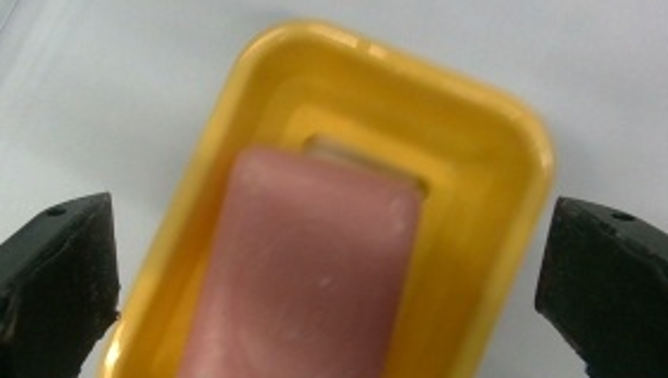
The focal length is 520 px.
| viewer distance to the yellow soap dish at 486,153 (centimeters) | 15.9 |
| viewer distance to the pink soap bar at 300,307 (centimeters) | 13.0 |
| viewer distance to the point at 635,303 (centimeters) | 7.6 |
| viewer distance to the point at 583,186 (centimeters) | 18.1 |
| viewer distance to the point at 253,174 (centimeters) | 13.4 |
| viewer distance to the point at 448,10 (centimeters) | 18.6 |
